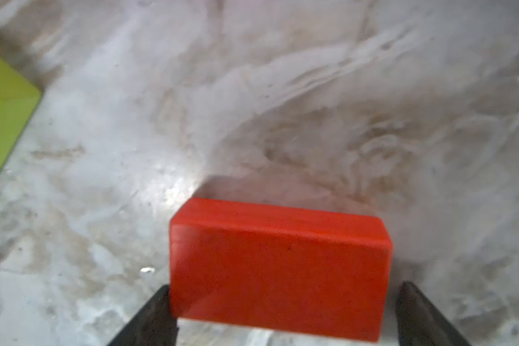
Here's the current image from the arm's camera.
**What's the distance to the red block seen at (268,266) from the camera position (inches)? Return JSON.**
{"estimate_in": 3.2}

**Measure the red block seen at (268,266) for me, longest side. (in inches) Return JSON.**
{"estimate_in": 2.3}

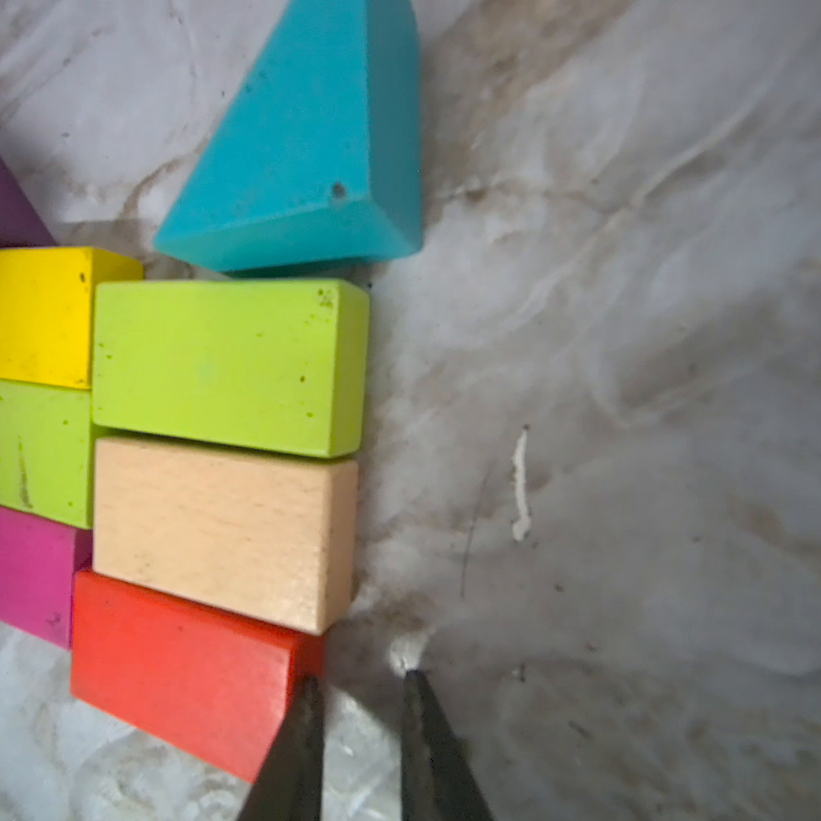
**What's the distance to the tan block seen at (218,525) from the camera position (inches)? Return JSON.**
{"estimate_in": 3.8}

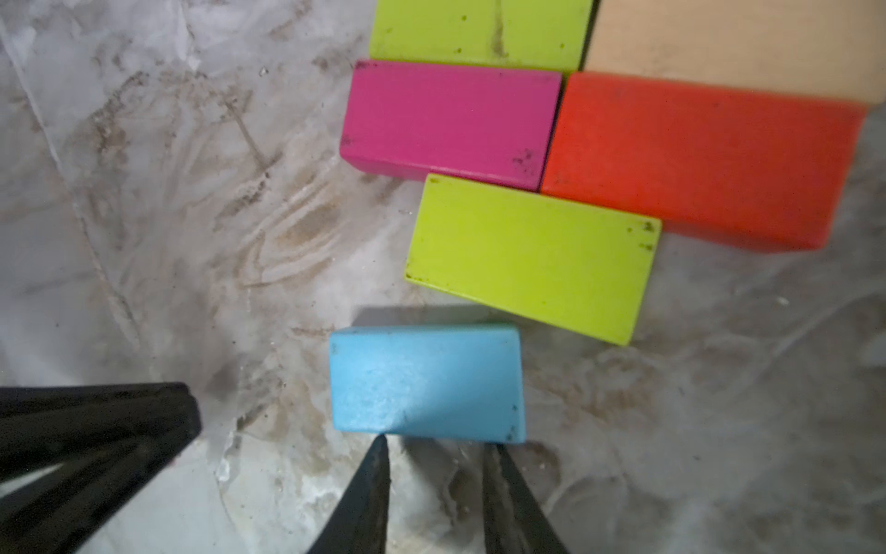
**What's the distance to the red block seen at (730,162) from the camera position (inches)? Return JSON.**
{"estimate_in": 2.7}

